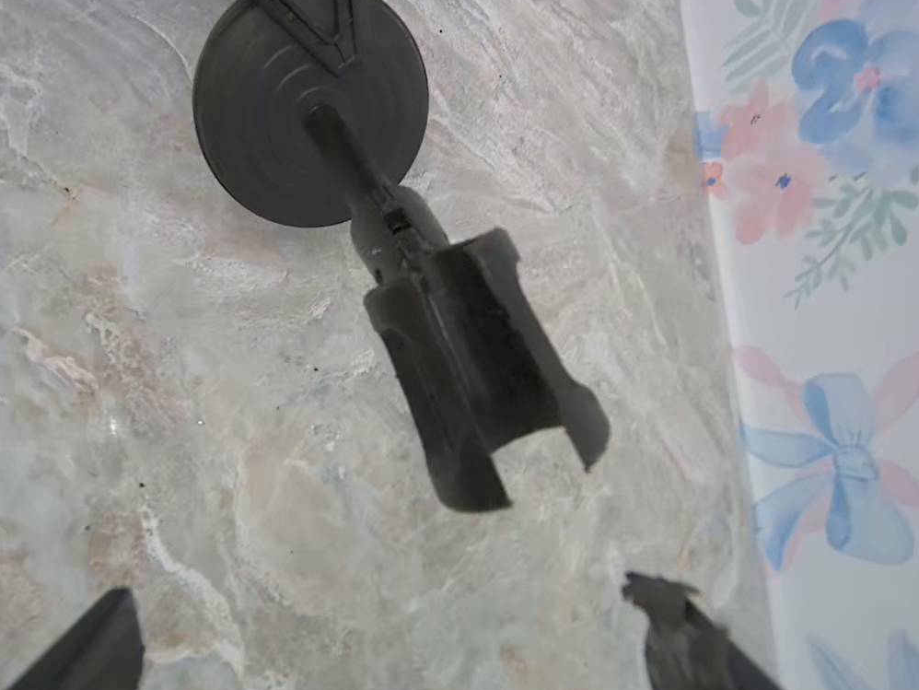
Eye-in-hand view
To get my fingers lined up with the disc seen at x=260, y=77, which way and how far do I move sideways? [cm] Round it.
left 7

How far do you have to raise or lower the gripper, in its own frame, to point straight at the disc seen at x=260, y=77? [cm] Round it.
up 4

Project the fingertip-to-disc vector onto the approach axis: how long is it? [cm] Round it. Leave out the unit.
22

